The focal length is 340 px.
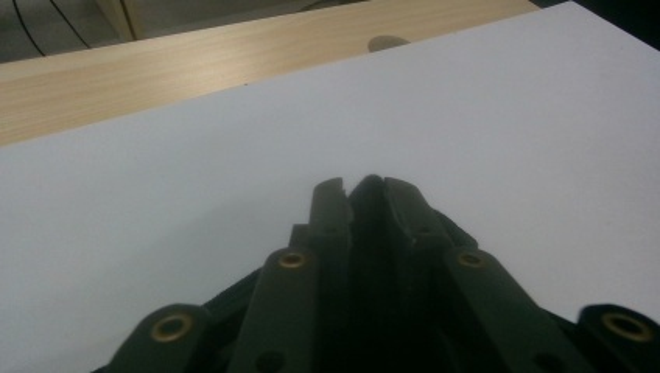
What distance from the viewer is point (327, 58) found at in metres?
0.284

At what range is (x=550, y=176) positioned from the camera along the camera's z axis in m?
0.212

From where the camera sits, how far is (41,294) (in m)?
0.129

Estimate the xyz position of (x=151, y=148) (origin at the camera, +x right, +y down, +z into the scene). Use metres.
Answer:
(-0.094, -0.020, 0.177)

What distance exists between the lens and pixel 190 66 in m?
0.251

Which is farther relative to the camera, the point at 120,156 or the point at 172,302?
the point at 120,156

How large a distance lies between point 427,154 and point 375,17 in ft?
0.657

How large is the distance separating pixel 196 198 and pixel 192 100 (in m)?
0.071

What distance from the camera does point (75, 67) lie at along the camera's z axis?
9.11 inches

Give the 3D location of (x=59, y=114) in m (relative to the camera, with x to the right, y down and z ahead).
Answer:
(-0.167, -0.044, 0.206)

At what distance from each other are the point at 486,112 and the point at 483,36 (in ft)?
0.364

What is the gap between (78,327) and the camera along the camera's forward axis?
12.4 cm

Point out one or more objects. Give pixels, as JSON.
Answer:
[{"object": "cloth", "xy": [368, 210]}]

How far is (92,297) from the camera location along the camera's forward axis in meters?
0.131

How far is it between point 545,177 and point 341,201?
17.4cm

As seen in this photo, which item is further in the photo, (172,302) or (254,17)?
(254,17)

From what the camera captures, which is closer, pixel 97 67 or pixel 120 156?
pixel 120 156

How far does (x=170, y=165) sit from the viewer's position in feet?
0.565
